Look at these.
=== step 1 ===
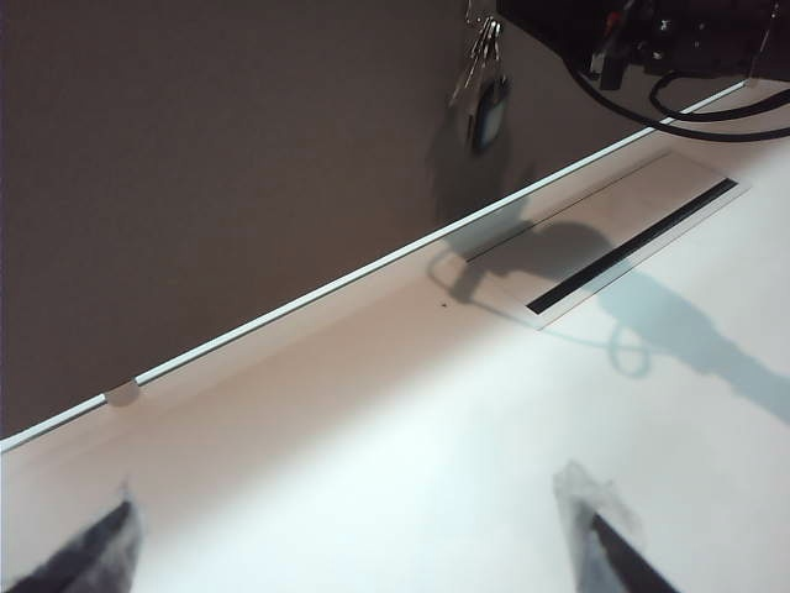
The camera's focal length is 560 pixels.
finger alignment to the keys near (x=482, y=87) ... 7.1 centimetres right, 0.4 centimetres up
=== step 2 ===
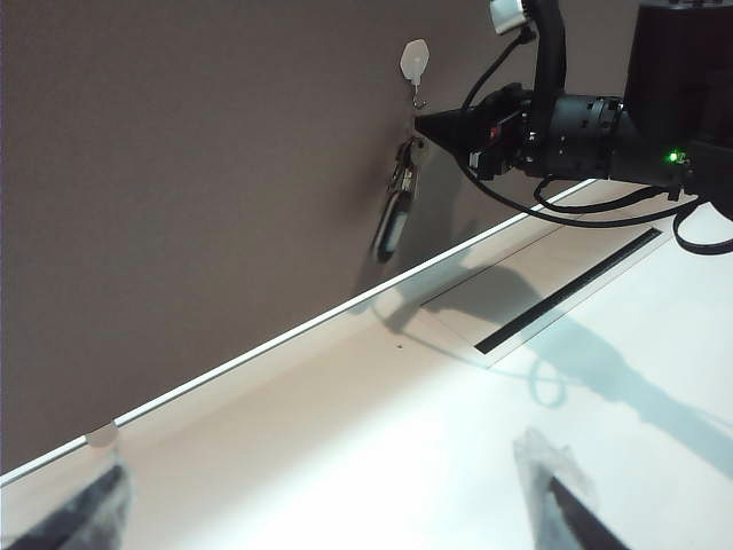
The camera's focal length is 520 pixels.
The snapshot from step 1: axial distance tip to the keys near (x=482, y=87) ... 44.4 centimetres
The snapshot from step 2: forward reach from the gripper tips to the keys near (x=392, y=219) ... 39.1 centimetres
